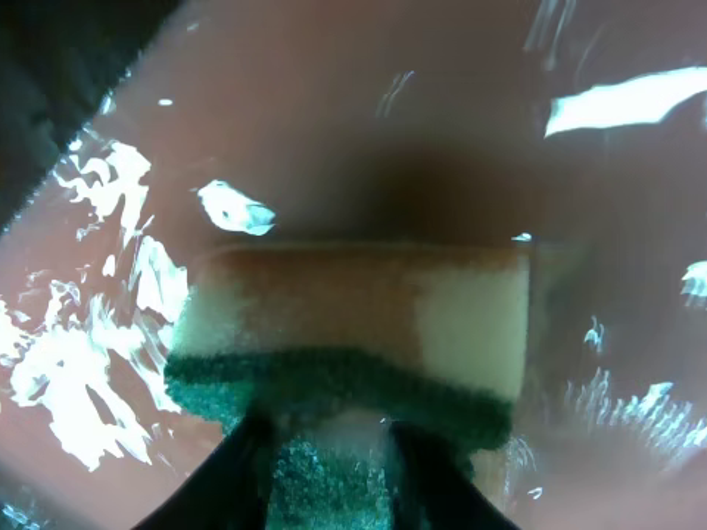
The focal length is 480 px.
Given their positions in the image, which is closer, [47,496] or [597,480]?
[597,480]

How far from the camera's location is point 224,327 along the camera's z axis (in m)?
0.083

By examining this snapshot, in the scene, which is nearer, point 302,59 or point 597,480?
point 302,59

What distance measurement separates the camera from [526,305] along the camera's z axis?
0.272 feet

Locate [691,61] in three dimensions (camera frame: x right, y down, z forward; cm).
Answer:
(4.4, -2.7, 6.4)

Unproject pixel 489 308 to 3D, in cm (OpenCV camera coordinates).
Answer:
(2.2, 0.7, 8.0)

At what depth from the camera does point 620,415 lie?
3.67 inches

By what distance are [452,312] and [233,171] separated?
4.3 cm

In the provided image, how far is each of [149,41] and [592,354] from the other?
0.091m

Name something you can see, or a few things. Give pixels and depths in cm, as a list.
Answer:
- sponge (351,346): 7.8 cm

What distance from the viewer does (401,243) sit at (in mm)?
83

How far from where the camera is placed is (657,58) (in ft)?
0.212

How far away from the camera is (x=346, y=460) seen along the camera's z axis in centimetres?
8.2

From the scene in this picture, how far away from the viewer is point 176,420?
10.8 cm

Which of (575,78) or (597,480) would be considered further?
(597,480)

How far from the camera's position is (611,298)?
81mm

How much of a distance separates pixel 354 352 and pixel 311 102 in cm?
4.0

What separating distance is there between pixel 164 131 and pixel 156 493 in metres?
0.096
